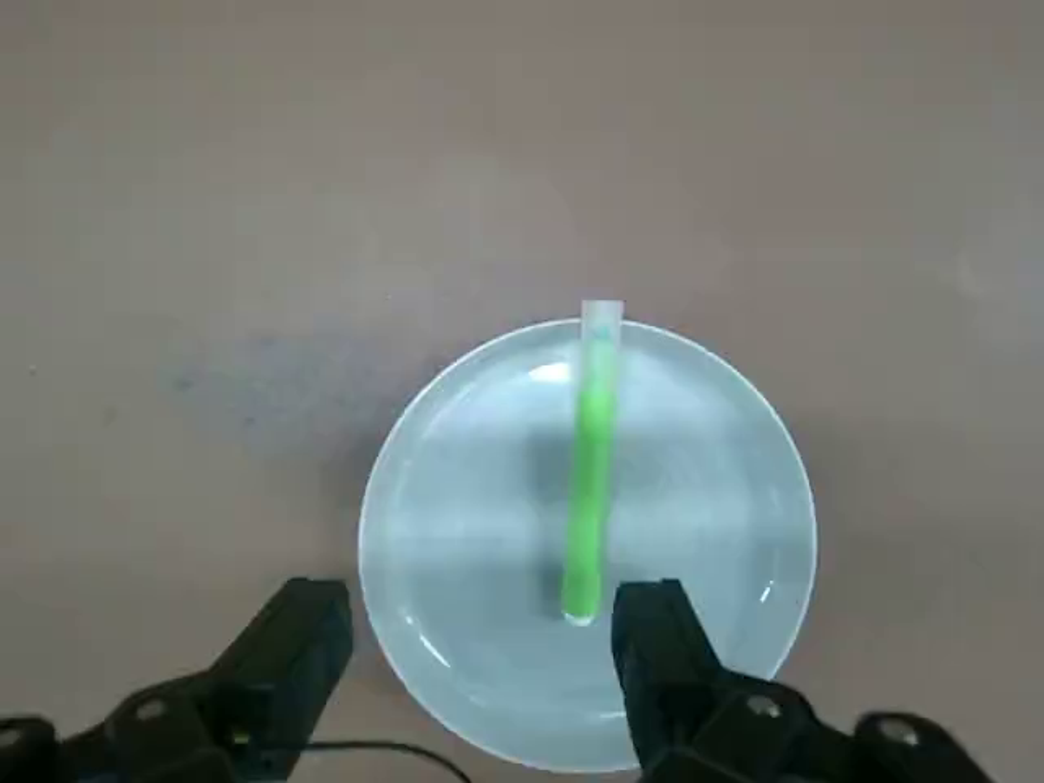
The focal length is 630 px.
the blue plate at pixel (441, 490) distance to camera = 10.3 inches
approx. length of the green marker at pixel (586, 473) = 5.2 inches
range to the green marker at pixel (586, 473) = 10.1 inches
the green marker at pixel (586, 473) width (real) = 0.6 inches
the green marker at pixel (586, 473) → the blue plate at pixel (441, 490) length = 2.4 inches
